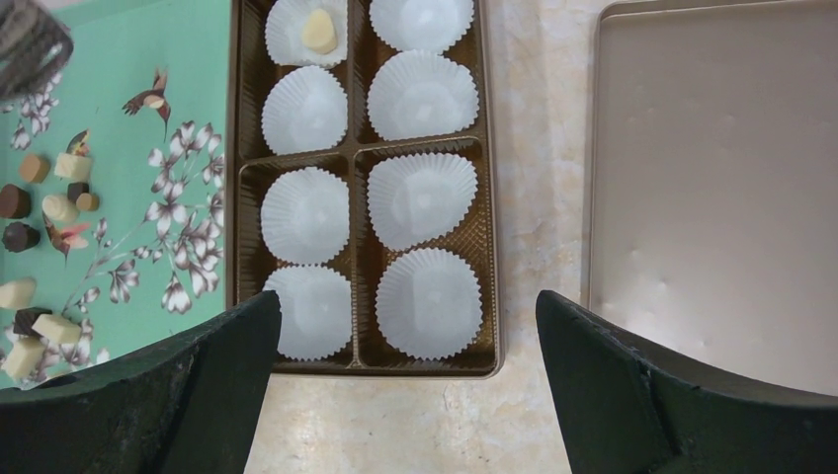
To slide the tan lid at <712, 197> to the nearest side edge of the photo, which way should it move, left or right?
a) right
b) left
Answer:
a) right
Turning the photo upside down by flipping it top to bottom, on which side would the tan lid at <712, 197> appear, right or left?
a) left
b) right
Answer:
b) right
